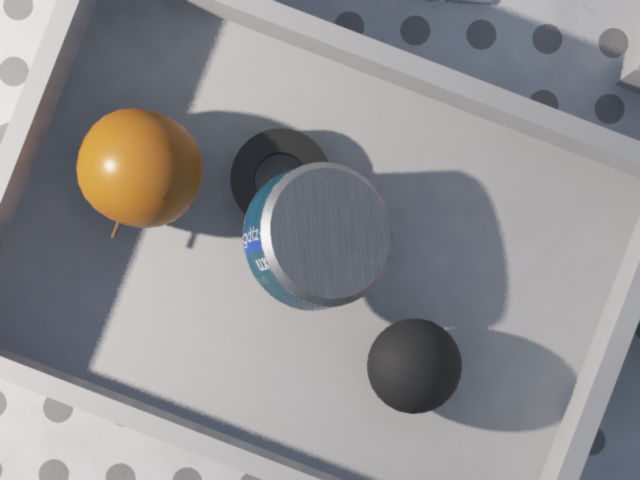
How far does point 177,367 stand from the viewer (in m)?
1.341

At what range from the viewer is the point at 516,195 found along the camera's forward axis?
4.416 feet

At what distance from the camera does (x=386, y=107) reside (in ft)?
4.419

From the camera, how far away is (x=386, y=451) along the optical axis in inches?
52.76

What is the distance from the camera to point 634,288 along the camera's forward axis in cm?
127.3

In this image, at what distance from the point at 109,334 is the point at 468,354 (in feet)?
0.717

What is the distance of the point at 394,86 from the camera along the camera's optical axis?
134.7 centimetres

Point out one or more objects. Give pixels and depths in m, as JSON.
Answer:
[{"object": "can", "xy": [318, 236], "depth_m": 1.280}]

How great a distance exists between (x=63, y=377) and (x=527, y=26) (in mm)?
354

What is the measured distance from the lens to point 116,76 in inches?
53.00

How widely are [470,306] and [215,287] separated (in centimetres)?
15.6

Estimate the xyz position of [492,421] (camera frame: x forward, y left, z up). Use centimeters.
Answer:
(134.1, -10.5, -11.0)

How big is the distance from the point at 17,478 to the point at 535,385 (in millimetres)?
320

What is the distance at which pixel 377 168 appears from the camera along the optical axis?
1.346m

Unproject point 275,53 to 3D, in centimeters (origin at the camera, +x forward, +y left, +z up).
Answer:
(134.8, 2.7, 11.4)
